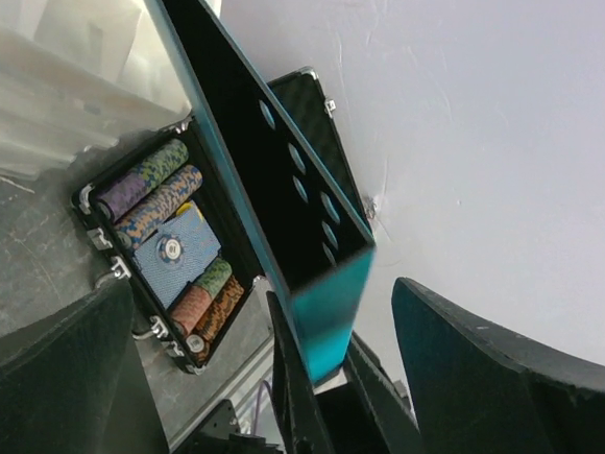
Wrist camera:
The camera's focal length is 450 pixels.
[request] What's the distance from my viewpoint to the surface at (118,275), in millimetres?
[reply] About 526 mm.
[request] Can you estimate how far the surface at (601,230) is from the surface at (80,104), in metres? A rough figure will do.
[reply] About 0.64 m.
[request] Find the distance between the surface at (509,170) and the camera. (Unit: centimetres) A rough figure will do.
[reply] About 65 cm.
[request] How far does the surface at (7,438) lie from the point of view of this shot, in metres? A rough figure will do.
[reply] About 0.07 m.
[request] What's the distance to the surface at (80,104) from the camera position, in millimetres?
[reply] About 340 mm.
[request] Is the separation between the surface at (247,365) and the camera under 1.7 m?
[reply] Yes.
